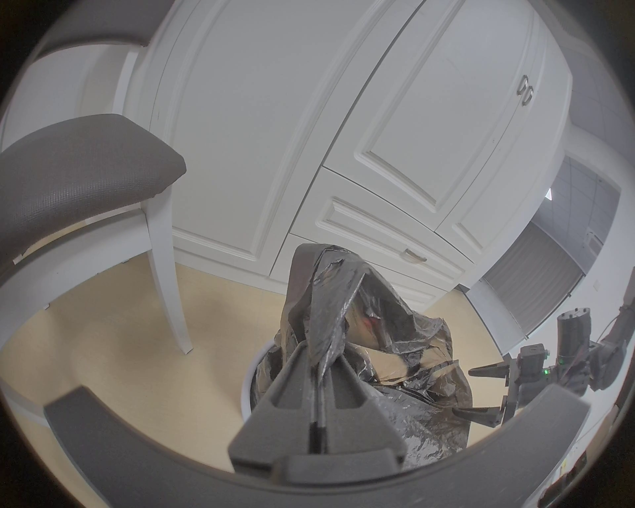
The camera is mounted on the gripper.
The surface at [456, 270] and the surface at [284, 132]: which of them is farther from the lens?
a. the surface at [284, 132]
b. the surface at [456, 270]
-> b
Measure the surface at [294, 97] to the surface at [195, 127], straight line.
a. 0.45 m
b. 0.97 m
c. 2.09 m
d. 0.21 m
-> d
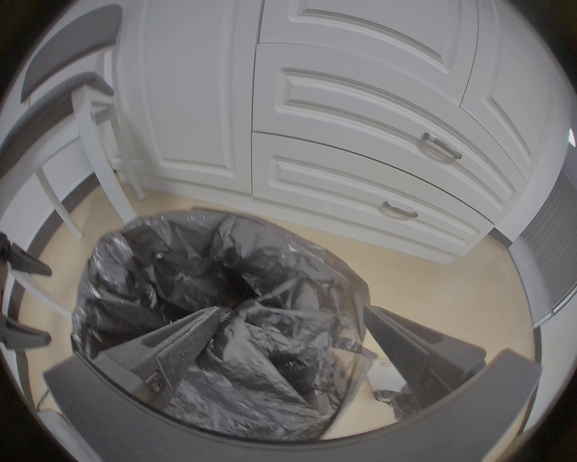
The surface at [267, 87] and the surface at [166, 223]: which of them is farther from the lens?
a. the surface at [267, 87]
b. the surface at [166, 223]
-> a
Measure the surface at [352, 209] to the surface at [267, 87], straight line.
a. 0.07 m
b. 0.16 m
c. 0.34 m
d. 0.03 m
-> c
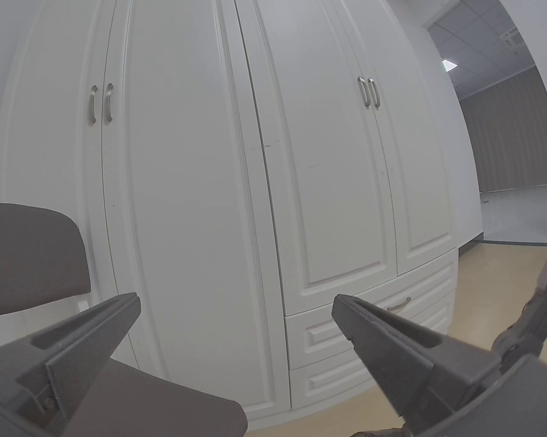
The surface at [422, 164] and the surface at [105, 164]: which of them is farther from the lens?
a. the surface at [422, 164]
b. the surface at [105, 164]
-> a
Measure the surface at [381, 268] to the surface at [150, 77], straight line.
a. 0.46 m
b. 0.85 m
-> b
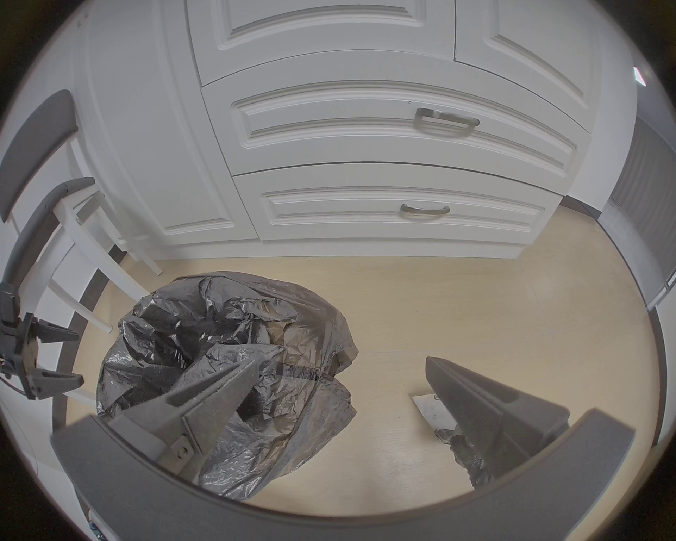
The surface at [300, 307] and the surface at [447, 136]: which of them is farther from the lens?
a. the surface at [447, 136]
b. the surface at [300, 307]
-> a
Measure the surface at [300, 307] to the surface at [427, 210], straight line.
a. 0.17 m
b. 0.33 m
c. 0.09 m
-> b
